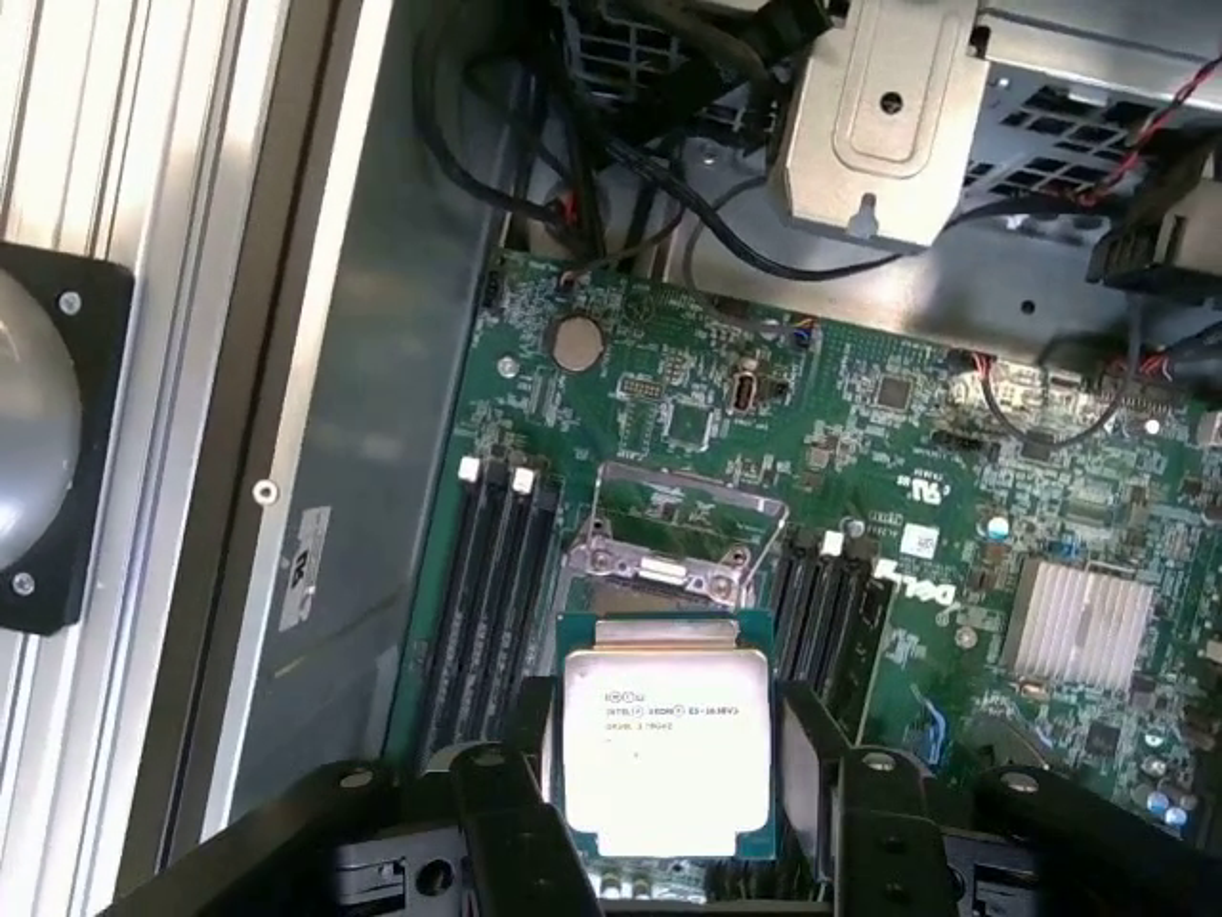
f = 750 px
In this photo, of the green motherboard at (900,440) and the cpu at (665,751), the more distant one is the green motherboard.
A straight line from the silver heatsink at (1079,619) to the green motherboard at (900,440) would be 93 millimetres long.
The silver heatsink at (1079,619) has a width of 47 millimetres.
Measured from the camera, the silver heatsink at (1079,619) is 278 millimetres away.
